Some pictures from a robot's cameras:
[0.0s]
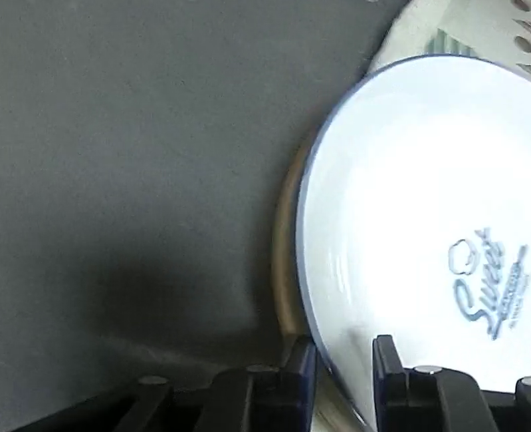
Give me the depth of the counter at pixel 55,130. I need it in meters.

0.220 meters

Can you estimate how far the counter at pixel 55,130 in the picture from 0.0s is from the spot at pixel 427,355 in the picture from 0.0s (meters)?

0.194 meters

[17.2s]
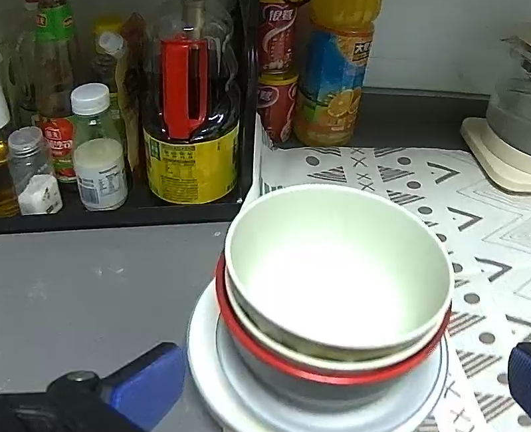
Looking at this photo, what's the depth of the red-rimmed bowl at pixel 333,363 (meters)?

0.275 meters

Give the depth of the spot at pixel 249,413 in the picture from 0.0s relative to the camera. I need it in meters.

0.085 meters

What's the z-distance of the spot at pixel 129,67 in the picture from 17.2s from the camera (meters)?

0.471 meters

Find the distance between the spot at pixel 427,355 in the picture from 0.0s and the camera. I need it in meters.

0.187 meters

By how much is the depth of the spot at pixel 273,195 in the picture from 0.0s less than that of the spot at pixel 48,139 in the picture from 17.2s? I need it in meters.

0.263 meters

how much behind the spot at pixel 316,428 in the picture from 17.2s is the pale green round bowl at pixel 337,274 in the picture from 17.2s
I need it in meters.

0.062 meters

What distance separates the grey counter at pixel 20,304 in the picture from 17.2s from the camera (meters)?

0.436 meters

